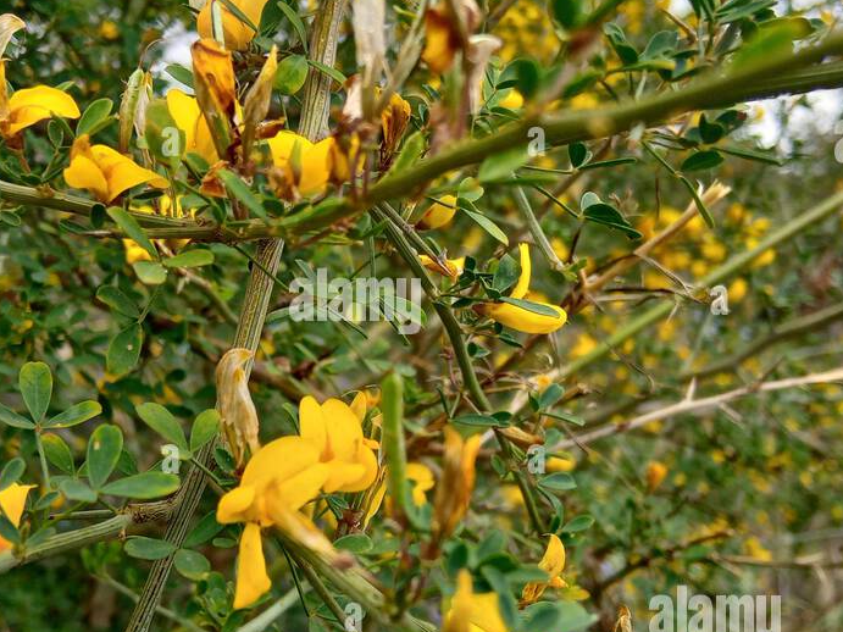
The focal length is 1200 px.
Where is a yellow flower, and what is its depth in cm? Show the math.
Position in the image: (273, 506)
Edge pixels: (234, 606), (300, 437)
Apparent size = √((300 − 234)² + (606 − 437)²) = 181 px
Physical size ≈ 2.1 cm
Depth = focal length × physical size ÷ apparent size = 1200 × 2.1 ÷ 181 = 13.9 cm
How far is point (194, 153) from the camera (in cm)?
14.8
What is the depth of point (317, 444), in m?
0.145
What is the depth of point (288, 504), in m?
0.140
